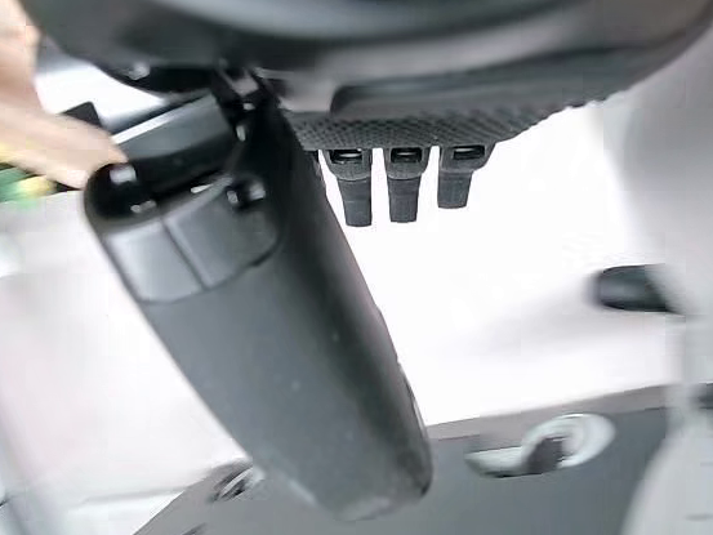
Input: What distance is the surface at x=257, y=377 from the camera at?
Output: The camera is 0.06 m from the surface at x=257, y=377.
Input: The surface at x=371, y=507 is how far from the camera?
Output: Its depth is about 0.10 m.
Input: I'd like the distance from the camera to the surface at x=337, y=447.
Output: Somewhere near 0.08 m.
